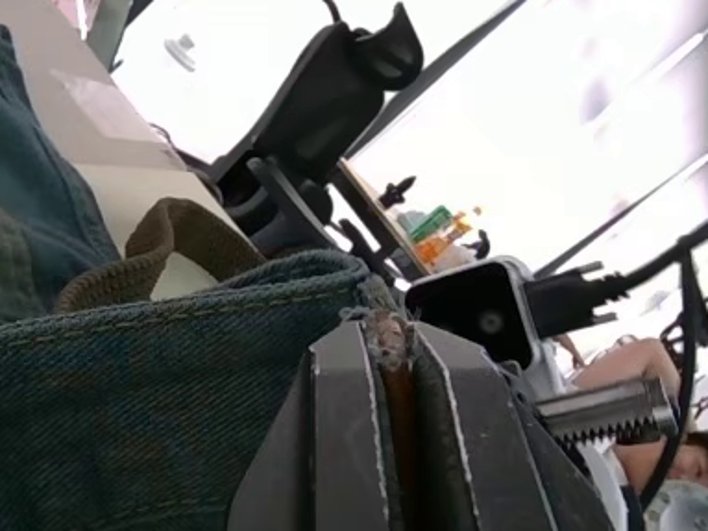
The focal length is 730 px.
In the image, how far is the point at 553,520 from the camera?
0.209ft

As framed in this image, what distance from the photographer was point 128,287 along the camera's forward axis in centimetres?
27.6

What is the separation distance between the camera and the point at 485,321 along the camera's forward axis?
0.857 ft

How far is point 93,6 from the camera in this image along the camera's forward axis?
0.926 meters

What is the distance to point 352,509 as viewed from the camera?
6.2 centimetres

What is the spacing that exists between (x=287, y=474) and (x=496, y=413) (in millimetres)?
22

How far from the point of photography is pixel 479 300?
26.3 centimetres

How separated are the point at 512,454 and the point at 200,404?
0.212 ft

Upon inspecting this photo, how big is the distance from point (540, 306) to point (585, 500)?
20.5 centimetres

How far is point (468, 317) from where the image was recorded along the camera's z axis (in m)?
0.263

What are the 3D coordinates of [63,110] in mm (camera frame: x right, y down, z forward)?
(-180, -96, 450)

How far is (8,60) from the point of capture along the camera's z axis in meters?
0.407

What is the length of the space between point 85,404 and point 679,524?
25.7 centimetres

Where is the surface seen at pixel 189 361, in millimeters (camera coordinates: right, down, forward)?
(-27, 16, 118)

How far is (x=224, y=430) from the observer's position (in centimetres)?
12.0

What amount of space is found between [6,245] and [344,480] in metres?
0.244

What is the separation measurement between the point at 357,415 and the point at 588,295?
0.221m

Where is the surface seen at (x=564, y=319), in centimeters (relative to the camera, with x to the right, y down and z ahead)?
(7.6, 2.0, 26.5)
